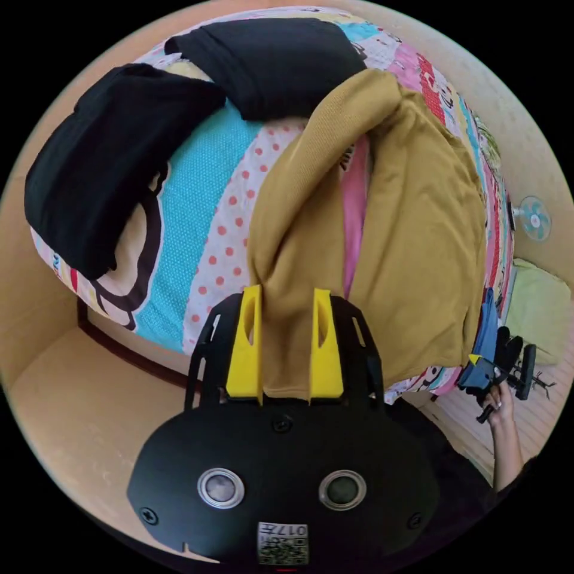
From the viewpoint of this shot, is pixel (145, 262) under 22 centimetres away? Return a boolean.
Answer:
True
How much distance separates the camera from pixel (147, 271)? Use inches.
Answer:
6 inches.
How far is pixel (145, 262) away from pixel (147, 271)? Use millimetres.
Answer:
11 millimetres or so.
